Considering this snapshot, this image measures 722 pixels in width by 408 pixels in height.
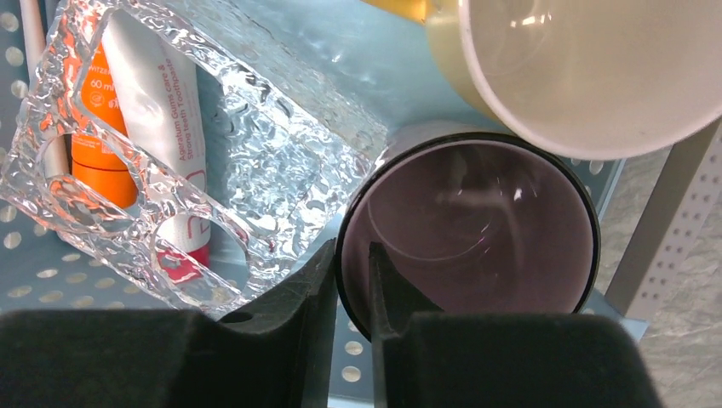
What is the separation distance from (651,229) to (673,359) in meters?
0.180

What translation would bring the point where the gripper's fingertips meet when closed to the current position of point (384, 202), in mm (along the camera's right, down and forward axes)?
(14, -18, 28)

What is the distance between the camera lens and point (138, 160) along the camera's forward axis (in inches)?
4.90

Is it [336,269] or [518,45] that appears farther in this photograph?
[518,45]

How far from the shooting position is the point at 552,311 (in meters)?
0.127

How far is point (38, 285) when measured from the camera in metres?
0.186

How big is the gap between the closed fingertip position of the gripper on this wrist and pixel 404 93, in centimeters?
8.8

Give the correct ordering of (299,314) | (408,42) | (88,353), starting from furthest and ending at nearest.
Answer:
(408,42), (299,314), (88,353)

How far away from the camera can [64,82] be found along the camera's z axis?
120 mm

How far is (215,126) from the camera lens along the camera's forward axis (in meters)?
0.200

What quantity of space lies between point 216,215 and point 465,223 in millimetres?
108

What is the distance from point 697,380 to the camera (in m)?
0.247

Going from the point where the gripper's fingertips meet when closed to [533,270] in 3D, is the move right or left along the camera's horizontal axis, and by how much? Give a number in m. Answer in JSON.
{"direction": "right", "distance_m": 0.069}

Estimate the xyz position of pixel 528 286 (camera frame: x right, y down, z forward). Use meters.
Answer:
(0.061, 0.032, 0.139)

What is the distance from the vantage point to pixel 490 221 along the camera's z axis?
0.537 feet

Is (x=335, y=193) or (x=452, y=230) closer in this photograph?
(x=335, y=193)

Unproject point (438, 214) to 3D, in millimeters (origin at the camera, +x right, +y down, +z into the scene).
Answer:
(34, 6, 176)

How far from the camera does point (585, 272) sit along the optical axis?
11.9 cm

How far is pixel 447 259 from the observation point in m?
0.177

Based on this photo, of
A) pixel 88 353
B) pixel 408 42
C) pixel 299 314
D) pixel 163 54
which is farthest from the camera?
pixel 408 42

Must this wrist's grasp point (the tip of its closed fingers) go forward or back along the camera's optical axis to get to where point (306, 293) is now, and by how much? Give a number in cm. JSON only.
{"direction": "back", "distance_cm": 6.1}

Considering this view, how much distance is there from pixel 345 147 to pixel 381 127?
0.080 m

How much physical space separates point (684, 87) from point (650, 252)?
6.0 cm

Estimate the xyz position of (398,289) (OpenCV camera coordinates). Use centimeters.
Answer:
(0.8, 2.2, 9.3)

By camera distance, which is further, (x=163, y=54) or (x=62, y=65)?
(x=163, y=54)

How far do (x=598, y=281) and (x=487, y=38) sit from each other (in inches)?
6.32

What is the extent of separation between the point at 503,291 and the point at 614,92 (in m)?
0.080
